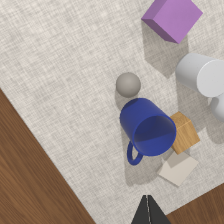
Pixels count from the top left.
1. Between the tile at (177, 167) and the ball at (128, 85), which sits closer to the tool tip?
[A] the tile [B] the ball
[B]
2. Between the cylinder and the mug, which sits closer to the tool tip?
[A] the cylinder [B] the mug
[A]
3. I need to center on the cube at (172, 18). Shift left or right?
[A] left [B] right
[B]
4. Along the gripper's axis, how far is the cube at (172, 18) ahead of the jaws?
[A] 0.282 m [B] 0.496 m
[A]
